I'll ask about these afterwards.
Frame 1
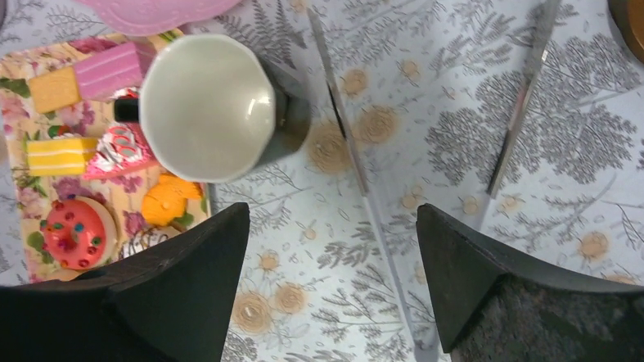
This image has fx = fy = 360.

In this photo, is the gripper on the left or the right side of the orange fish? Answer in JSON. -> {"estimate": "right"}
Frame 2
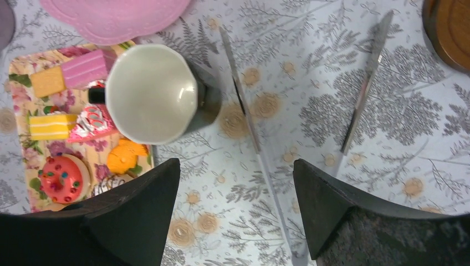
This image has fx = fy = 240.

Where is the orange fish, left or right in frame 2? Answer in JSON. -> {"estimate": "left"}
